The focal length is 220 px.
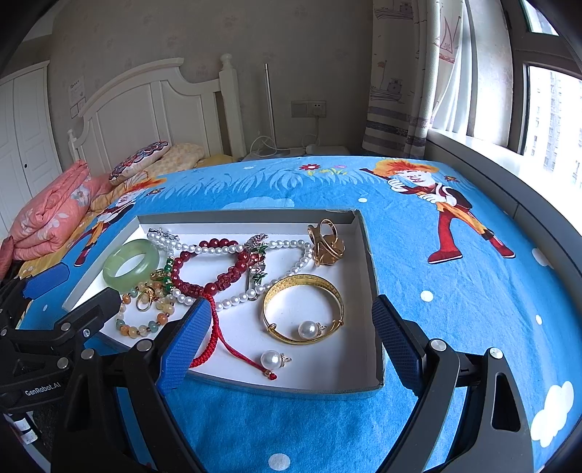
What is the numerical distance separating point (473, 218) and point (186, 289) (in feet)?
1.21

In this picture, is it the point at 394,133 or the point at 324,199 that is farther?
the point at 394,133

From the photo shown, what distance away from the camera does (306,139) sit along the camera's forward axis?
107.8cm

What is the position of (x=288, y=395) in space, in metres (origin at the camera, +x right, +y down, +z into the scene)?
(-0.003, 0.085, 0.103)

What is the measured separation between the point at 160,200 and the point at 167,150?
845 mm

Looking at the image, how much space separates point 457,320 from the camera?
140 millimetres

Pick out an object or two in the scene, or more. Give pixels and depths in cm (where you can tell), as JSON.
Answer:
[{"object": "green jade bangle", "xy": [131, 265]}, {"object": "bed sheet", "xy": [437, 291], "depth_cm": 16.7}, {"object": "red cord", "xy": [213, 339]}, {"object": "pearl necklace", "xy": [233, 249]}, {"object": "window ledge", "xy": [509, 160]}, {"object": "shallow white box", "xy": [371, 255], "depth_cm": 16.4}]

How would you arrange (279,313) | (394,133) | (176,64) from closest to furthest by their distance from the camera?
(279,313) < (394,133) < (176,64)

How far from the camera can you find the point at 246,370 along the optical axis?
0.13m

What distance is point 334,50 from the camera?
30.60 inches

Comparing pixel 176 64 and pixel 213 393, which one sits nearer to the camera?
pixel 213 393

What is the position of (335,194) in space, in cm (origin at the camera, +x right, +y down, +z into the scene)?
(6.2, -6.7, 31.8)

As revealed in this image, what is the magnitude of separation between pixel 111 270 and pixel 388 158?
0.54 m

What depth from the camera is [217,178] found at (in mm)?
415

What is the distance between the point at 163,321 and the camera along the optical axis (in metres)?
0.15

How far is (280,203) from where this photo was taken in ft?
1.01

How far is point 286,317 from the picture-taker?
0.16 metres

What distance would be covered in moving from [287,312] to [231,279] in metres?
0.06
